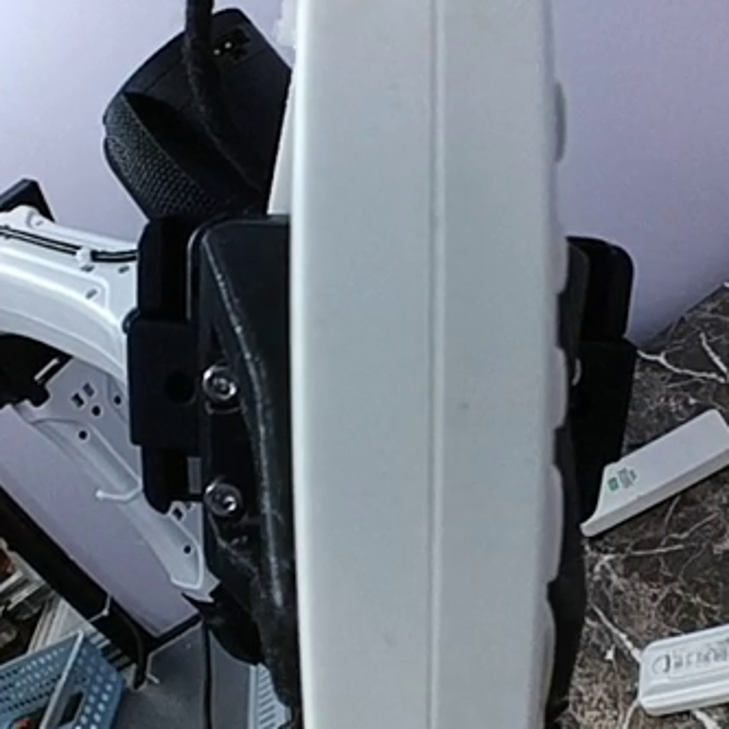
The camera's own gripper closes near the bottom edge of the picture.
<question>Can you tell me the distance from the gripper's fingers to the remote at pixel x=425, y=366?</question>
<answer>About 6.4cm from the remote at pixel x=425, y=366.</answer>
